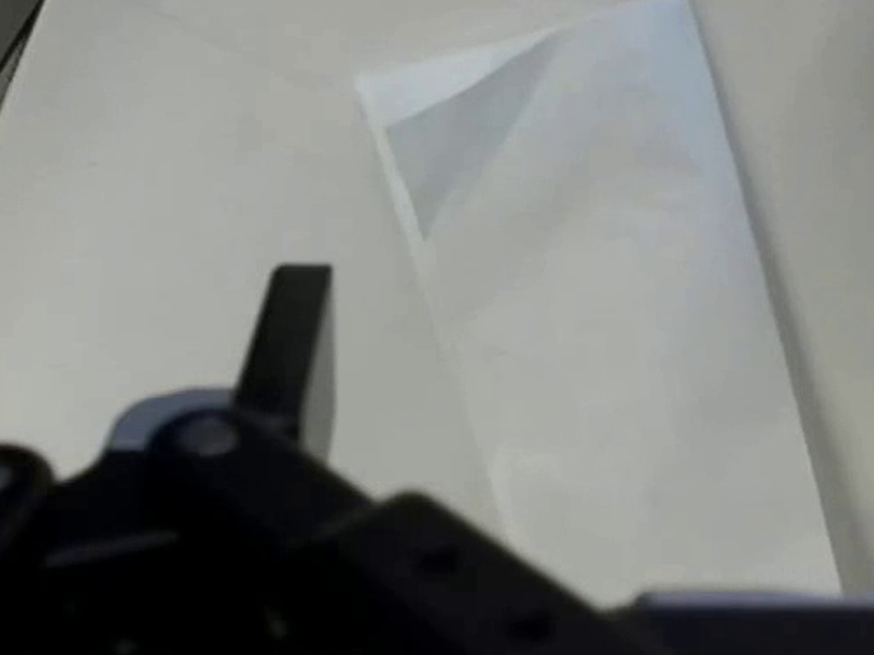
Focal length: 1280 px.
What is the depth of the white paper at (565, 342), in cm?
32.1
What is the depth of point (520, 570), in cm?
9.1
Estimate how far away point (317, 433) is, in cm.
13.4
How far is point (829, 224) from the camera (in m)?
0.310
